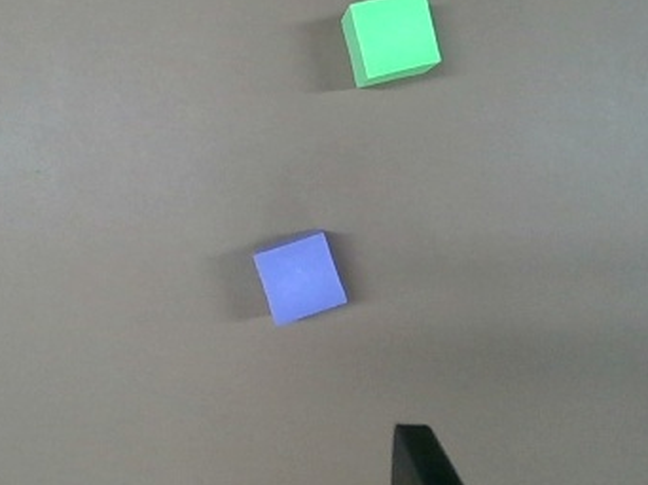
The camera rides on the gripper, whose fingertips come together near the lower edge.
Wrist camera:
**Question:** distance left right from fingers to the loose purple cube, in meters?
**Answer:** 0.069 to the right

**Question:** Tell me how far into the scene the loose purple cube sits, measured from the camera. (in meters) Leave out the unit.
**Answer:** 0.586

